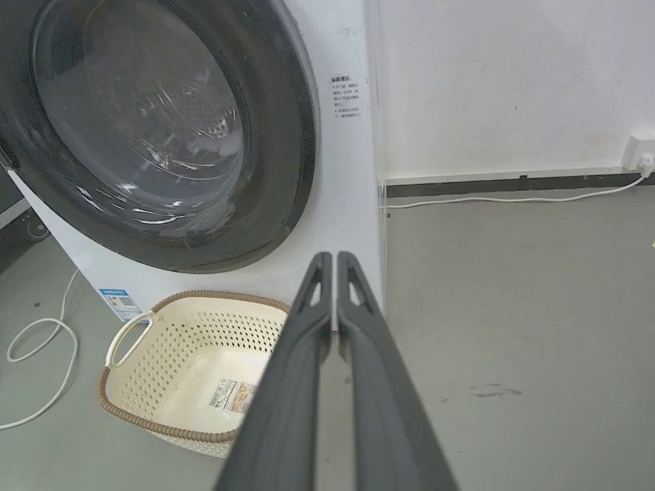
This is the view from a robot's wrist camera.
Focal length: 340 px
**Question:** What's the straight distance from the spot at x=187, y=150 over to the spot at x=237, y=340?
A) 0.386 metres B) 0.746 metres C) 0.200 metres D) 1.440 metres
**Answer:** A

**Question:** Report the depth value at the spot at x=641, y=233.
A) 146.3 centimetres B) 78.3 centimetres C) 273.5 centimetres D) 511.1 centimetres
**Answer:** B

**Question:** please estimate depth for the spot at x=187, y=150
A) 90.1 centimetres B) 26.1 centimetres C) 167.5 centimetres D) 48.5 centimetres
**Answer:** D

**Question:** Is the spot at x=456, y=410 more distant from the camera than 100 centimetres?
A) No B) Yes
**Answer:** A

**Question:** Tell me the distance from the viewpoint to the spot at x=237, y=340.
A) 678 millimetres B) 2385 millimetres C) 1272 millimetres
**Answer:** A

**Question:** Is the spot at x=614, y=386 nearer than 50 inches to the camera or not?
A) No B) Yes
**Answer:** B

